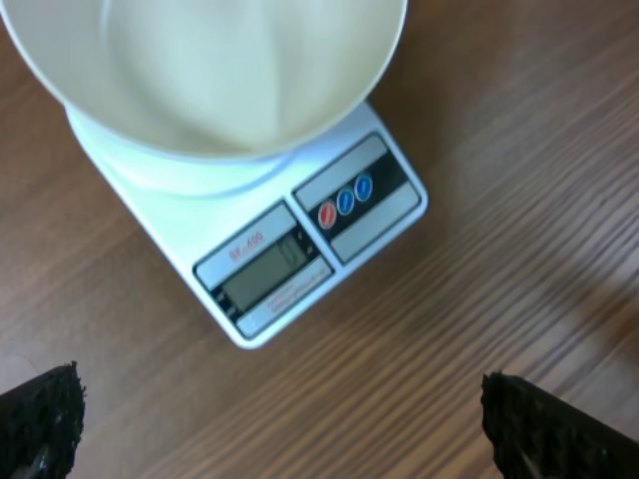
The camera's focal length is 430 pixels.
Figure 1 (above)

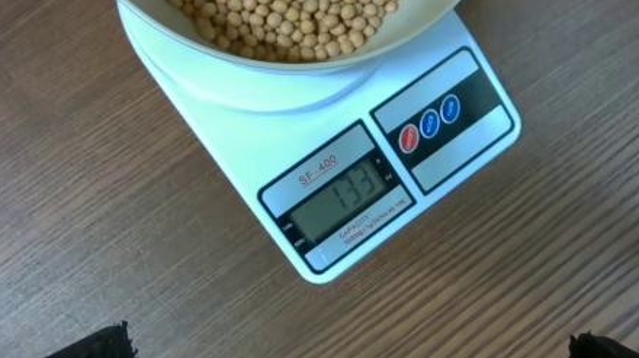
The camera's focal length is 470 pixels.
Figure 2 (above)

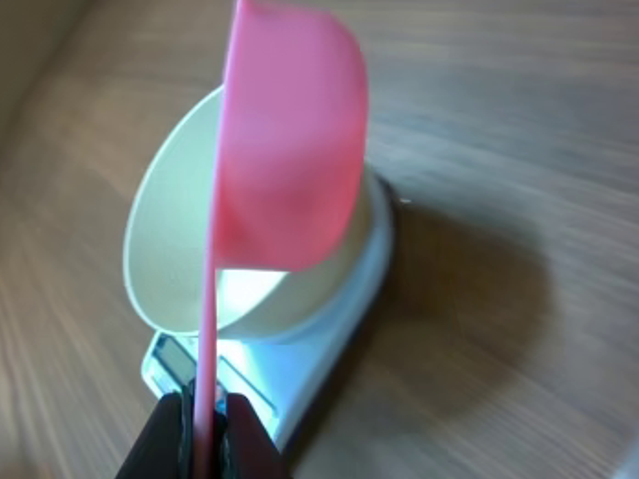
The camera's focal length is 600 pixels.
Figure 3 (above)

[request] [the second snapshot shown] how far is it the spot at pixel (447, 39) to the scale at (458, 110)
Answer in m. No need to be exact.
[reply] Around 0.04 meters, point to point.
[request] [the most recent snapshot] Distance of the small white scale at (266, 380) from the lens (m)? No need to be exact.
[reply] It's 0.37 meters away.
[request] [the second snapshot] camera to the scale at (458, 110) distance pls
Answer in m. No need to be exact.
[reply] The scale at (458, 110) sits about 0.26 meters away.
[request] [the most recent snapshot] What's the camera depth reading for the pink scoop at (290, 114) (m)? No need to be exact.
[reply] About 0.13 meters.
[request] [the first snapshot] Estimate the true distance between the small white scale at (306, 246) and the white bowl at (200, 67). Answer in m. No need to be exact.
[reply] Around 0.12 meters.
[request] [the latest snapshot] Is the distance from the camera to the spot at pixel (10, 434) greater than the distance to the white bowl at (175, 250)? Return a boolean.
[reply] True
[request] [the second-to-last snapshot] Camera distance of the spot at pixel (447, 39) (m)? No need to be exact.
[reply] Its depth is about 0.25 meters.
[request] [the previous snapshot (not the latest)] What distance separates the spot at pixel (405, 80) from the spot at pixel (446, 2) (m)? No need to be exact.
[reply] That's roughly 0.07 meters.
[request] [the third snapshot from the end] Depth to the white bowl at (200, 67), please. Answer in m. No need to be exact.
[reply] Roughly 0.23 meters from the viewpoint.
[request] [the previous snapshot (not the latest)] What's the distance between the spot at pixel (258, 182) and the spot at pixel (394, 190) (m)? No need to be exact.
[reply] That's roughly 0.07 meters.
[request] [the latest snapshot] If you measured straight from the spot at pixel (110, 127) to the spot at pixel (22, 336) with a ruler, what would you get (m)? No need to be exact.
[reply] The distance is about 0.27 meters.
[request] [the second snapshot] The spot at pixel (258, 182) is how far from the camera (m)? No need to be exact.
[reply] 0.24 meters or so.
